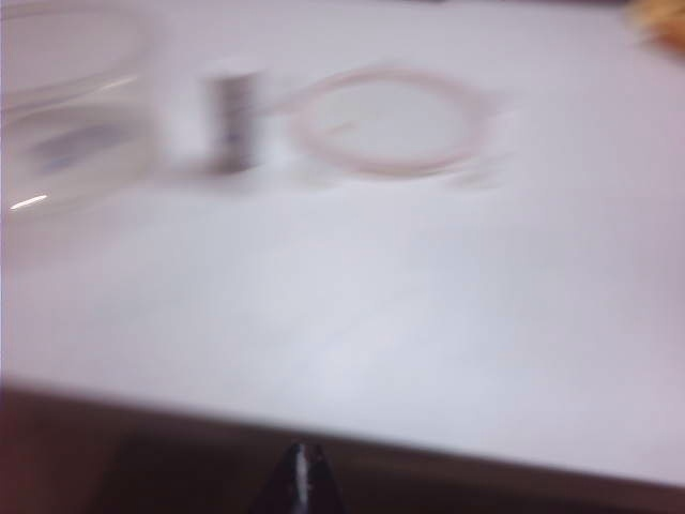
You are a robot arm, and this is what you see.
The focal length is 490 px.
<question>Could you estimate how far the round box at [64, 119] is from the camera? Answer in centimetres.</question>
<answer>Approximately 37.3 centimetres.</answer>
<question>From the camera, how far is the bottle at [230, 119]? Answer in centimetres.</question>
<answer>30.5 centimetres, roughly.</answer>
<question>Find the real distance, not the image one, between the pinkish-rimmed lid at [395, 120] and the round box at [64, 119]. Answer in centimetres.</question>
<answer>I'd say 25.4 centimetres.</answer>
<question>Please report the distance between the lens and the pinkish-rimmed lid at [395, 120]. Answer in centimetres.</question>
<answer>The camera is 38.4 centimetres from the pinkish-rimmed lid at [395, 120].</answer>
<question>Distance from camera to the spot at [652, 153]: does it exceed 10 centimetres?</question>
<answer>yes</answer>
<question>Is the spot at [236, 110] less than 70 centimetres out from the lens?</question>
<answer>yes</answer>
